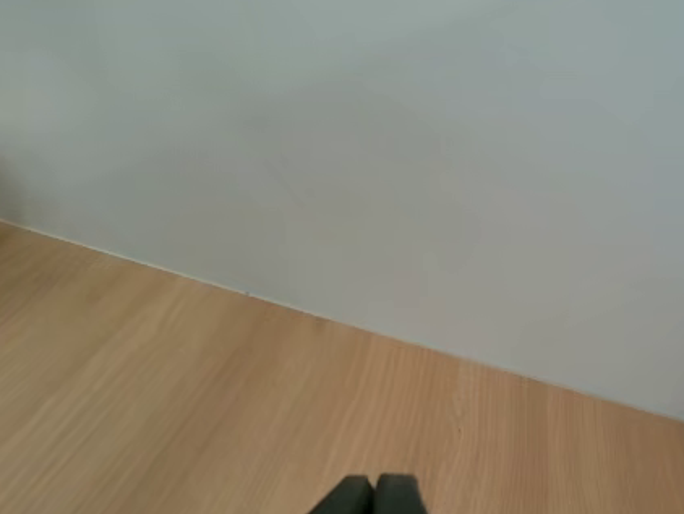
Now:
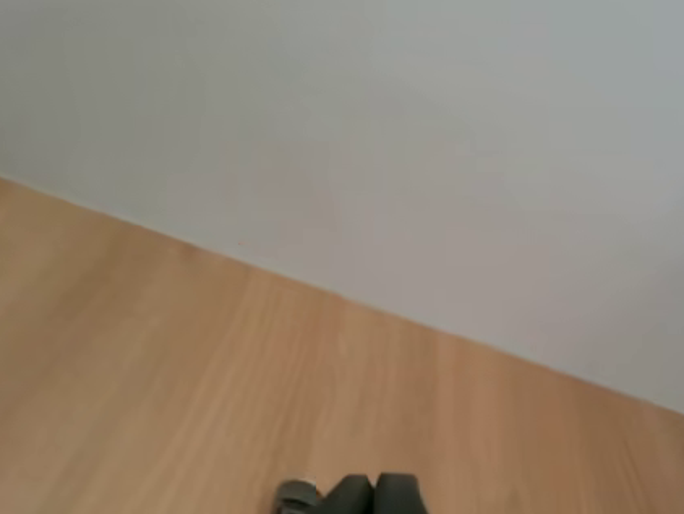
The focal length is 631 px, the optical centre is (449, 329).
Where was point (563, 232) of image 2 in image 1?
[660, 284]
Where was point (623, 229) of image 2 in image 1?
out of view
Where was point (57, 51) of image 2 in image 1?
[209, 166]
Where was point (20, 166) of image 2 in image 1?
[180, 261]
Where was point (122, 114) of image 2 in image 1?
[260, 212]
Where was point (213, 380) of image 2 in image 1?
[346, 440]
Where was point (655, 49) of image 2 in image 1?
out of view
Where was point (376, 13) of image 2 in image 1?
[472, 106]
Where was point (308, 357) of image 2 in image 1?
[427, 415]
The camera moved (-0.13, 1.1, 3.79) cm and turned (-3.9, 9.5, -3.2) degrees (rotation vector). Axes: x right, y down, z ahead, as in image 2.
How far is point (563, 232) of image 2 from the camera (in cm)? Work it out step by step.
Same point in image 1: (660, 284)
Lens distortion: small
With the camera's turn undone = (660, 284) rotated by (3.9, -9.5, 3.2) degrees = (553, 252)
Shift in y = 252 - 232 = 20 px
Pixels from centre = 252 - 329 = -77 px
Depth = (focal length × move down - pixels from centre × move ahead) / shift = (631 × 1.1 - (-77) × 3.79) / 20 = (694.1 - (-291.83)) / 20 = 985.93 / 20 = 49.3 cm
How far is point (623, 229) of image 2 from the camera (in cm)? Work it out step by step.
Same point in image 1: out of view, so can't triangulate
Depth by eye ≈ 49.4 cm
